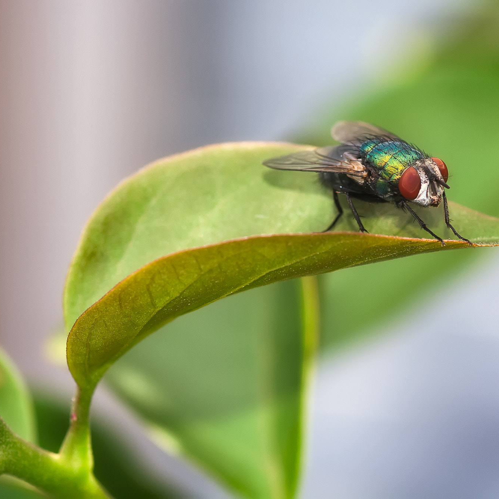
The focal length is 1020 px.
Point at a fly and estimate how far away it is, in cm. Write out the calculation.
Location: (374, 171)
Opposite edges: (263, 162), (444, 191)
Span in the image = √((444 − 263)² + (191 − 162)²) = 183 px
Real span ≈ 1.0 cm
Depth = focal length × real span ÷ span in the image = 1020 × 1.0 ÷ 183 = 5.6 cm
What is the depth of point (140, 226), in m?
0.048
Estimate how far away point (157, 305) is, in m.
0.044
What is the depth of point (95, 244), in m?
0.047
